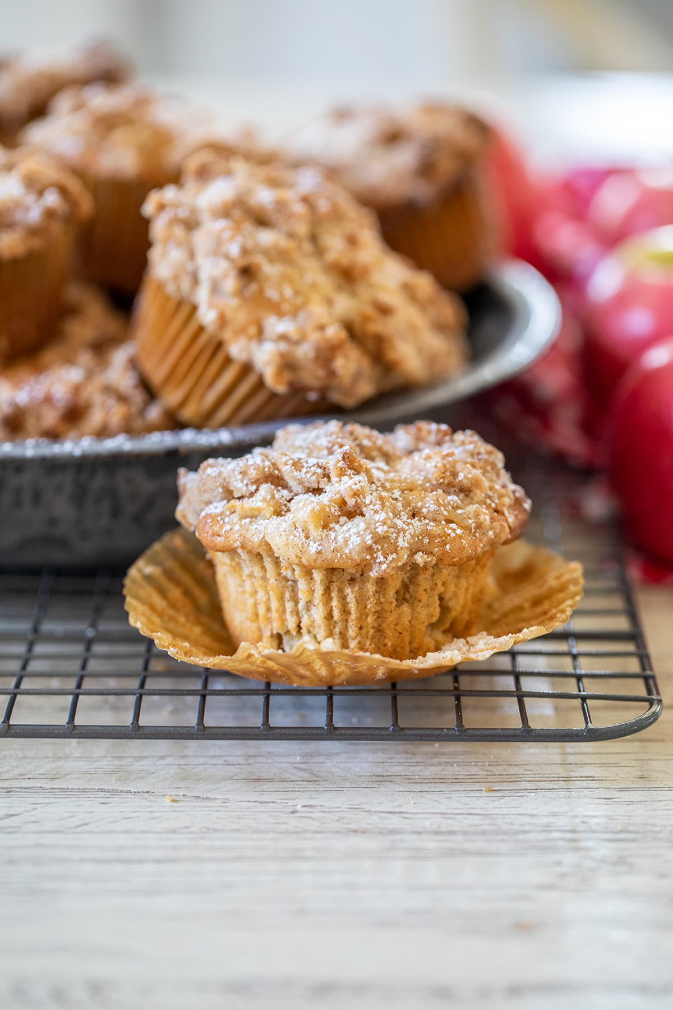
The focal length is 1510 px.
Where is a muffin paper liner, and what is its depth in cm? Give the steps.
Position in the image: (209, 642)
Endpoints: (132, 618), (568, 614)
Span in the image = √((568 - 132)² + (618 - 614)²) = 436 px
Physical span ≈ 10.4 cm
Depth = focal length · physical span / span in the image = 1510 · 10.4 / 436 = 36.0 cm
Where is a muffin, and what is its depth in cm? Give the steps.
Position in the image: (354, 536)
Endpoints: (181, 524), (524, 524)
Span in the image = 524 - 181 = 343 px
Physical span ≈ 7.7 cm
Depth = focal length · physical span / span in the image = 1510 · 7.7 / 343 = 33.9 cm
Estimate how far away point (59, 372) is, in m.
0.41
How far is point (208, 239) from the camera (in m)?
0.38
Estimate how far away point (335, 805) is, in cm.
33.4
